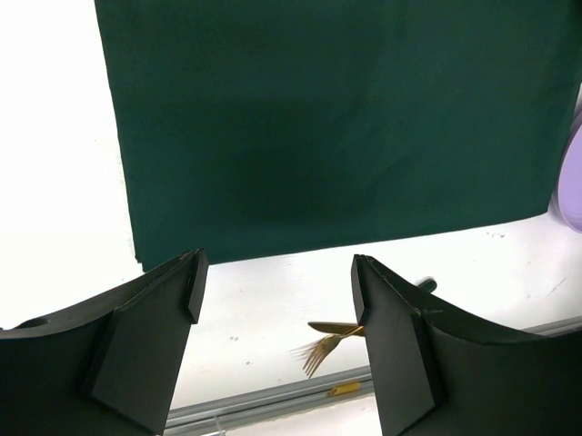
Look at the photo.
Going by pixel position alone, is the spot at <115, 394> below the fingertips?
yes
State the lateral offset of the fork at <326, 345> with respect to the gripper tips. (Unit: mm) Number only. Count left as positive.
-47
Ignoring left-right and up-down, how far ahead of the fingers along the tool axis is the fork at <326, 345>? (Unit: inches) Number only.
2.9
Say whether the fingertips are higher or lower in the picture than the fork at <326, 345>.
higher
